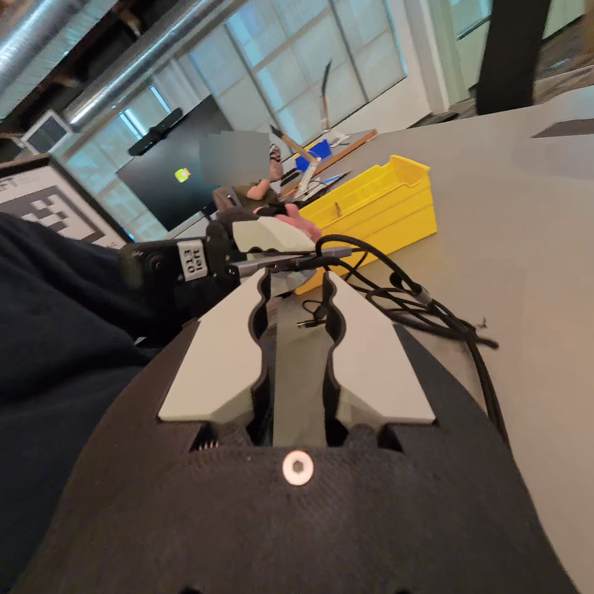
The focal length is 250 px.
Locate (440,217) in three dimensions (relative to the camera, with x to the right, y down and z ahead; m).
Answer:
(0.249, -0.137, 0.432)

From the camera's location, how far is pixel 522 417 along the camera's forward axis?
0.573 feet

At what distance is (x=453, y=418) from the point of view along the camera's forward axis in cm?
6.3

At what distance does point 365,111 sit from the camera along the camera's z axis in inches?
171.51

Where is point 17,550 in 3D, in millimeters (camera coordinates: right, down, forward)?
(-176, 159, 157)

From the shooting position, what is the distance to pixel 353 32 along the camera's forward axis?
391.8 cm

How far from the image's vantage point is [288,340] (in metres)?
0.394

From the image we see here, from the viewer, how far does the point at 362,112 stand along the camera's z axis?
14.303 feet

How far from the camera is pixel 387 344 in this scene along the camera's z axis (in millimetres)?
85

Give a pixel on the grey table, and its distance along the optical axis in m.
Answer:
[514, 225], 0.323 m

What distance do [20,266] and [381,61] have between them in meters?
5.681

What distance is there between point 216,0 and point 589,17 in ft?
13.563

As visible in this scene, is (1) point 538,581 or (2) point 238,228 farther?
(2) point 238,228

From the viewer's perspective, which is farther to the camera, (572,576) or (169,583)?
(572,576)

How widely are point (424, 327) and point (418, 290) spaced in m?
0.104

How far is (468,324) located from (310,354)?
0.615ft

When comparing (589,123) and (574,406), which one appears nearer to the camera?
(574,406)

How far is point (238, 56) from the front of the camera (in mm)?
3948
